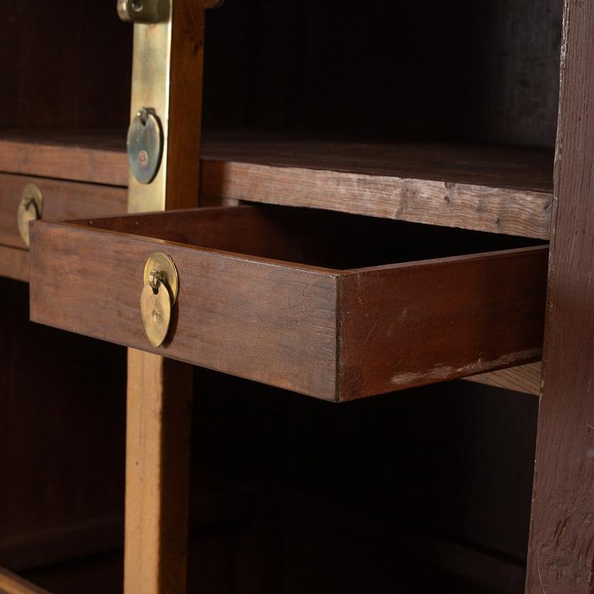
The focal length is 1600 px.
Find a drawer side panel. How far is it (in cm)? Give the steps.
Location: (439, 320)
Opposite edges: (342, 348), (544, 291)
Apparent size = sqrt((544 - 342)^2 + (348 - 291)^2) = 210 px
Actual size ≈ 20.5 cm
Depth = focal length * actual size / apparent size = 1600 * 20.5 / 210 = 156.2 cm
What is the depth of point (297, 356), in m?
1.537
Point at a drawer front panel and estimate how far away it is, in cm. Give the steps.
Location: (204, 310)
Opposite edges: (32, 264), (334, 343)
Apparent size = sqrt((334 - 32)^2 + (343 - 264)^2) = 312 px
Actual size ≈ 31.7 cm
Depth = focal length * actual size / apparent size = 1600 * 31.7 / 312 = 162.6 cm
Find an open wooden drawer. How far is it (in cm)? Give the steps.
Location: (301, 294)
Opposite edges: (34, 274), (541, 313)
Apparent size = sqrt((541 - 34)^2 + (313 - 274)^2) = 508 px
Actual size ≈ 51.5 cm
Depth = focal length * actual size / apparent size = 1600 * 51.5 / 508 = 162.2 cm
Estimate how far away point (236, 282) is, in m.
1.592
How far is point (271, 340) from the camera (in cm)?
156.4
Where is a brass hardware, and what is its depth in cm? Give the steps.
Location: (158, 297)
Opposite edges: (155, 346), (162, 254)
Apparent size = sqrt((162 - 155)^2 + (346 - 254)^2) = 92 px
Actual size ≈ 9.7 cm
Depth = focal length * actual size / apparent size = 1600 * 9.7 / 92 = 168.7 cm
